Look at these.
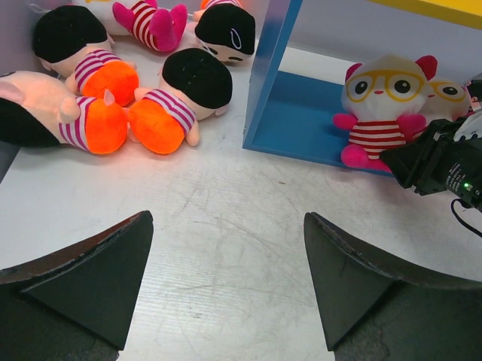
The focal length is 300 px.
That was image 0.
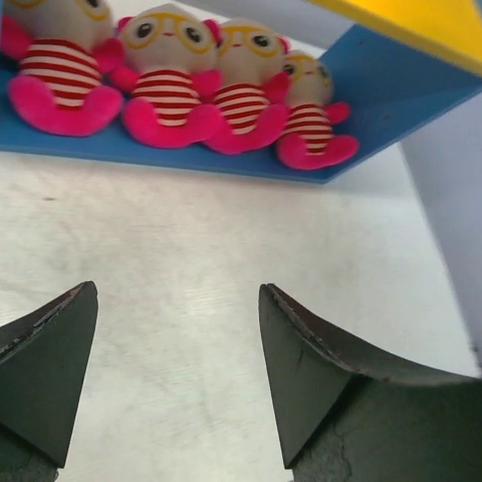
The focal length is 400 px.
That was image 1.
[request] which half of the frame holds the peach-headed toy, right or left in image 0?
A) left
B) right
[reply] A) left
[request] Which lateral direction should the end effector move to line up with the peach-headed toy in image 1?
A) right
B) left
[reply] B) left
